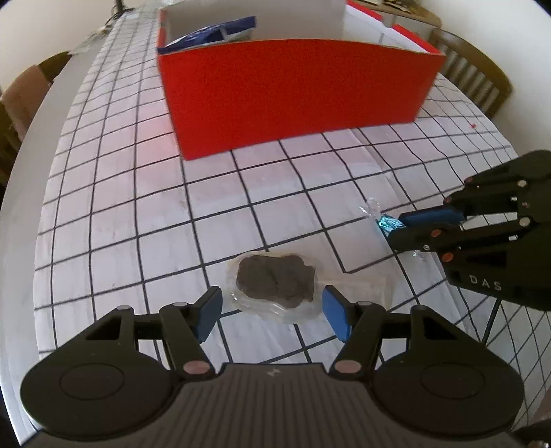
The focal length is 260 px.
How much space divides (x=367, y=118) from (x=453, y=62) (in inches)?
39.26

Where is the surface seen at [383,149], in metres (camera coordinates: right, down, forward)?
(0.115, -0.083, 0.241)

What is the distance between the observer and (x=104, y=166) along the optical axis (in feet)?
0.706

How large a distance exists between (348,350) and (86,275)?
0.195 m

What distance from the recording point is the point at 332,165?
8.83 inches

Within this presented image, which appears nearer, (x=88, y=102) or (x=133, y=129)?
(x=133, y=129)

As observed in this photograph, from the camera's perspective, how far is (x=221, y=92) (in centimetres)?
16.6

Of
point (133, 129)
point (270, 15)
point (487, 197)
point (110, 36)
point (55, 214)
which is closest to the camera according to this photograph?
point (487, 197)

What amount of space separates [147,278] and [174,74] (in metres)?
0.142

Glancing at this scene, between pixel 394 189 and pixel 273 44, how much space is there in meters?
0.161

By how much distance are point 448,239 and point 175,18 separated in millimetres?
375

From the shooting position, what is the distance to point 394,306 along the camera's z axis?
166 mm

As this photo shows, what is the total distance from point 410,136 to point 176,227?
267 millimetres

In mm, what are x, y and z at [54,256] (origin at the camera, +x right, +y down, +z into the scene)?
(-193, 24, 167)

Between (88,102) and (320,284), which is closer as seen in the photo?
(320,284)

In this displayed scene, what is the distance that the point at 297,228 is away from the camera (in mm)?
193

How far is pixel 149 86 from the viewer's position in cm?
28.5

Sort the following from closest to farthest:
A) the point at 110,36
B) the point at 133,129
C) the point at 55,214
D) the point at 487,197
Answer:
the point at 487,197 → the point at 55,214 → the point at 133,129 → the point at 110,36

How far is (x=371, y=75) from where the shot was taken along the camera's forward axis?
185 mm

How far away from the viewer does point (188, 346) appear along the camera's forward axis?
0.068 meters

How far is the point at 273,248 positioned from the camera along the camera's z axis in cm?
18.4

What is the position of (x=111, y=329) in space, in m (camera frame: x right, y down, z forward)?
(-0.058, 0.036, 0.075)

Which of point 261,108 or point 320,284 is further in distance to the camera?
point 261,108
